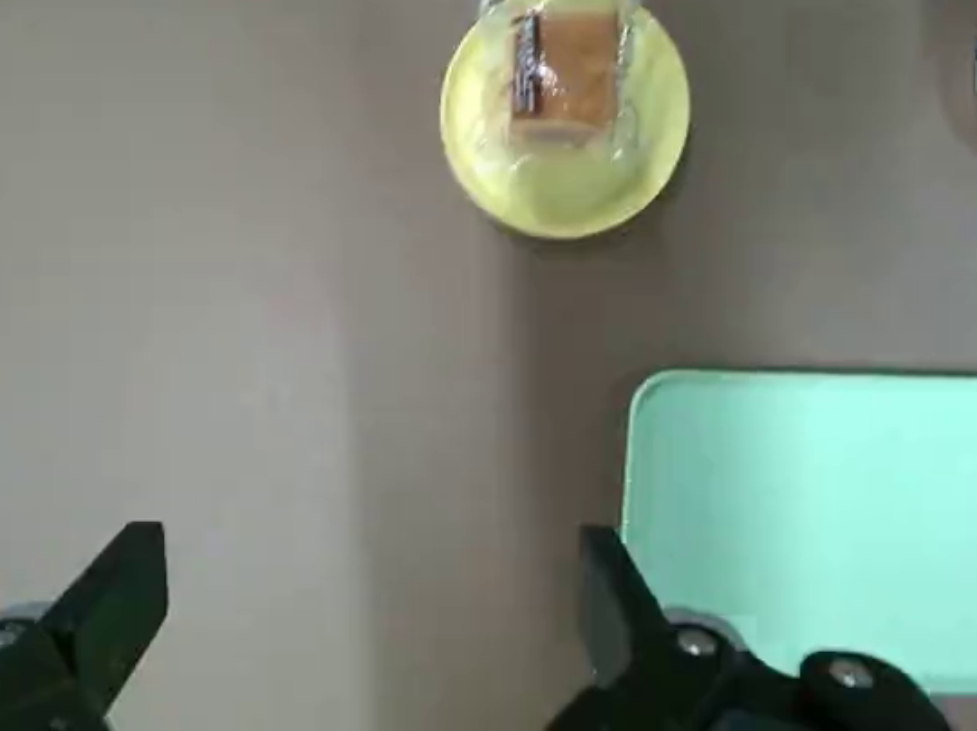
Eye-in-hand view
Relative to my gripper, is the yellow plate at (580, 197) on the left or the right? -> Right.
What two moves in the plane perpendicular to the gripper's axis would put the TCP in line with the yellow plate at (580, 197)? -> 5.1 in right, then 3.4 in up.
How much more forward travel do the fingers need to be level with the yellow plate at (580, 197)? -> 15.8 in.
